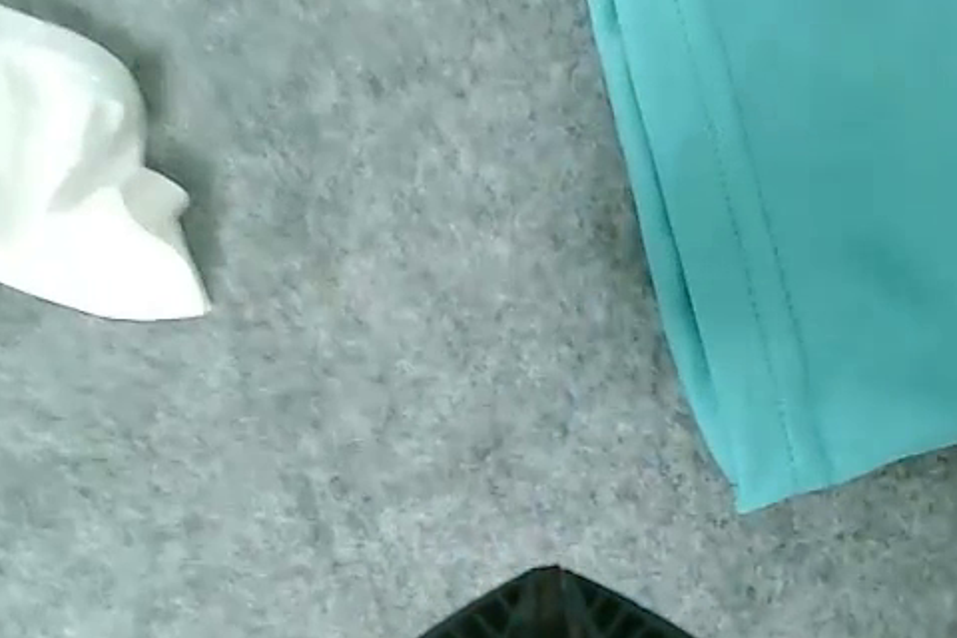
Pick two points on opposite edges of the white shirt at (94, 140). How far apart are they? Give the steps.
Physical span ≈ 5.4 cm
Edges: (94, 42), (94, 314)
Span in pixels = 314 − 42 = 272 px
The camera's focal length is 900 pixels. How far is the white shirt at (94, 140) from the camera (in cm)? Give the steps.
Distance = focal length × physical span ÷ span in pixels = 900 × 5.4 ÷ 272 = 17.9 cm
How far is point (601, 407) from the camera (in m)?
0.195
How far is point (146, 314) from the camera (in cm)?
19.3
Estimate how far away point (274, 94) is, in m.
0.189
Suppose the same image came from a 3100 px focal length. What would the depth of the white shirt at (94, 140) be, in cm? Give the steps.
Distance = focal length × physical span ÷ span in pixels = 3100 × 5.4 ÷ 272 = 61.5 cm
